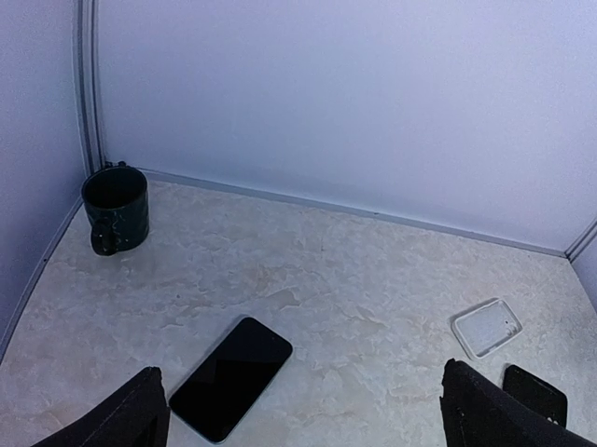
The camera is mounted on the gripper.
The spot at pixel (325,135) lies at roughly 517 millimetres from the camera.
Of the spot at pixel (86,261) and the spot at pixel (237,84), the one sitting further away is the spot at pixel (237,84).
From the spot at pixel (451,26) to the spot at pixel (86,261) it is 608 millimetres.
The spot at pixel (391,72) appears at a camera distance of 438 millimetres.
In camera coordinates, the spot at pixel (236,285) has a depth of 418 millimetres.
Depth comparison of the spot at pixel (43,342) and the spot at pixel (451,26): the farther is the spot at pixel (451,26).
